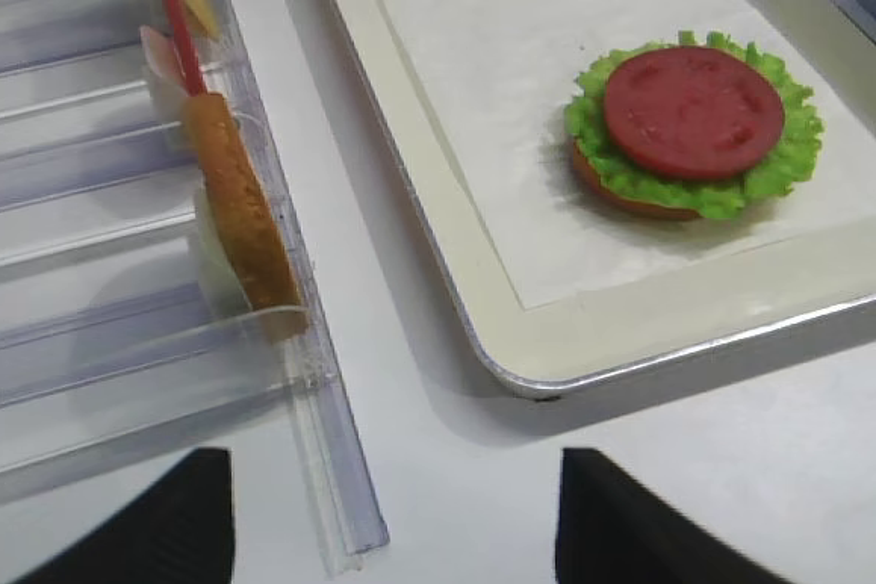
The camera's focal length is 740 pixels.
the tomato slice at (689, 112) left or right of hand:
Right
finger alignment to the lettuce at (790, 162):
Right by 18.1 cm, up by 1.7 cm
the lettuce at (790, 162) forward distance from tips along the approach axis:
23.8 cm
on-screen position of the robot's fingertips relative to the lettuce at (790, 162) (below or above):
Below
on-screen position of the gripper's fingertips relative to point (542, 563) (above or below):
Above
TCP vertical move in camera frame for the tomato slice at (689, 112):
Up
